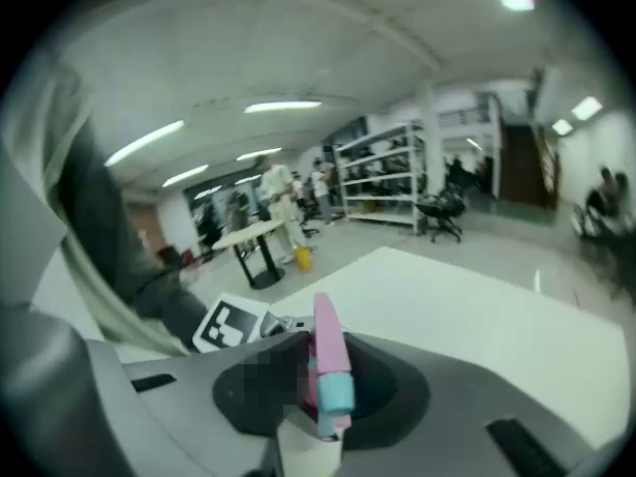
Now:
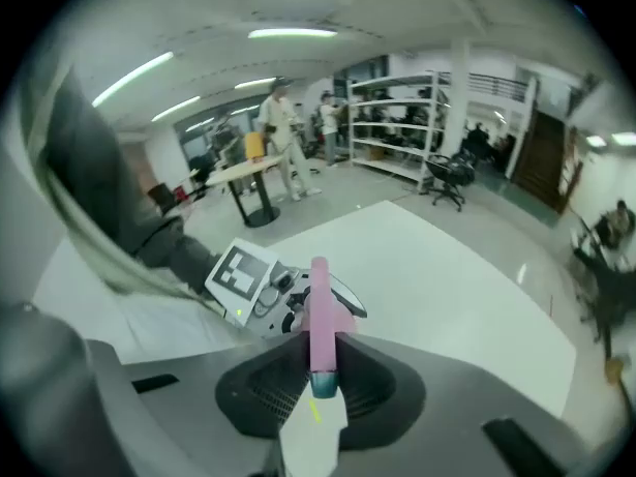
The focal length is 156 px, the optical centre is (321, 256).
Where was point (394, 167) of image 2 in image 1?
[388, 215]
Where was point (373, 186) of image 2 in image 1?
[372, 237]
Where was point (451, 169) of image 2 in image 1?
[441, 205]
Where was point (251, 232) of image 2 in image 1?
[258, 293]
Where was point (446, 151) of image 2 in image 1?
[432, 190]
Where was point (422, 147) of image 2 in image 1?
[410, 192]
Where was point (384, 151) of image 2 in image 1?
[376, 203]
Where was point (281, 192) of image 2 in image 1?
[285, 254]
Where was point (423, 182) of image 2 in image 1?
[418, 224]
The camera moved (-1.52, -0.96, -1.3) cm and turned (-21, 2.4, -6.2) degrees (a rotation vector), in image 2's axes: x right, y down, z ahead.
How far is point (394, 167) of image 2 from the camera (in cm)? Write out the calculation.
Match in image 1: (388, 215)
Lens distortion: too large to triangulate
Depth by eye: about 257.8 cm
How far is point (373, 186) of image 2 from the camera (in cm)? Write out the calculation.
Match in image 1: (372, 237)
Lens distortion: small
Without the rotation = (372, 237) rotated by (21, -2.4, 6.2) degrees = (375, 180)
Parallax in y = 180 - 186 = -6 px, too small to triangulate
Depth by eye: about 238.1 cm
